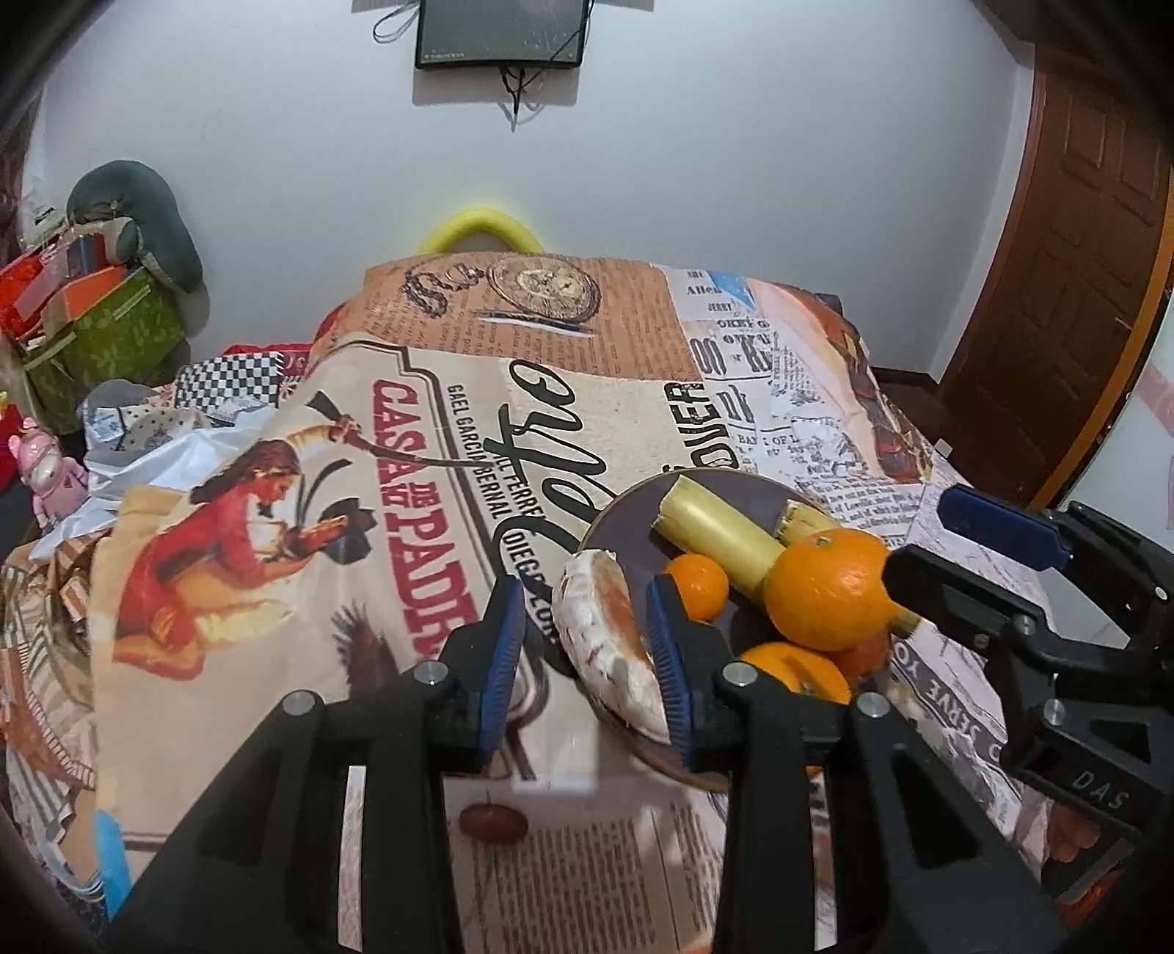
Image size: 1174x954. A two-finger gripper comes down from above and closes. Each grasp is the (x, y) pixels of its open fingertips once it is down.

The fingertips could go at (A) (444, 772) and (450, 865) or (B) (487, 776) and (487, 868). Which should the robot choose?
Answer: B

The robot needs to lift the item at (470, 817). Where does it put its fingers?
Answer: [[493, 780], [496, 864]]

